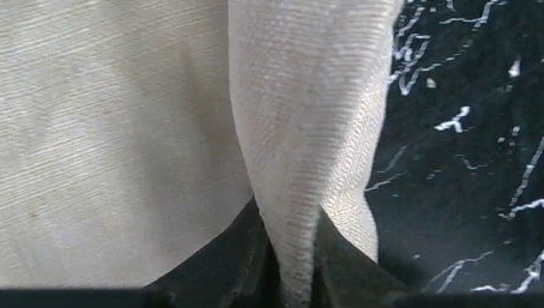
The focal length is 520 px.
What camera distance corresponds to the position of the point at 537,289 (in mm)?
244

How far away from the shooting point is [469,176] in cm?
20.2

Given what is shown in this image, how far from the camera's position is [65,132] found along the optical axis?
0.129 m

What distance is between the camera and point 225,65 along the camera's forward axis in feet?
0.465

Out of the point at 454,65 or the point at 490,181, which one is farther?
the point at 490,181

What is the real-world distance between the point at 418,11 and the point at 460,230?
0.092 metres

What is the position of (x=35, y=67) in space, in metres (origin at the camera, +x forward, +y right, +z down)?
(0.123, -0.055, -0.020)

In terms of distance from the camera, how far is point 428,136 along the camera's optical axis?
0.186 m

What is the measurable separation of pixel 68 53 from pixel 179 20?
0.092 feet

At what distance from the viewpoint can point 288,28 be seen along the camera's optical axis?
0.139 meters

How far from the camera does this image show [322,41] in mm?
140

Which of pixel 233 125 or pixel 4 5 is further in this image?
pixel 233 125

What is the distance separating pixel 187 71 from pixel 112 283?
0.062 meters

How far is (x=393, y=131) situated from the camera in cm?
17.9

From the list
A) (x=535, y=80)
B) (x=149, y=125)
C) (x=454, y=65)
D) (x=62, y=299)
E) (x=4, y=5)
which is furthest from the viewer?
(x=535, y=80)

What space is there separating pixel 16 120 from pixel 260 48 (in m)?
0.063

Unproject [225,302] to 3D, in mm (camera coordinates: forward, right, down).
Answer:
(72, -6, 20)

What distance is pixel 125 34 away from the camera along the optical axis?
12.9 centimetres

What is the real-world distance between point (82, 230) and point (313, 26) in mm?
81

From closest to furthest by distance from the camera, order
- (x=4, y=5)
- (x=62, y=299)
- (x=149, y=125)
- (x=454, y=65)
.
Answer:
(x=62, y=299) → (x=4, y=5) → (x=149, y=125) → (x=454, y=65)

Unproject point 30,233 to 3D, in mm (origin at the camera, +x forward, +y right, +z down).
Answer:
(132, -60, 20)

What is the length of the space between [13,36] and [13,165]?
3.0 centimetres
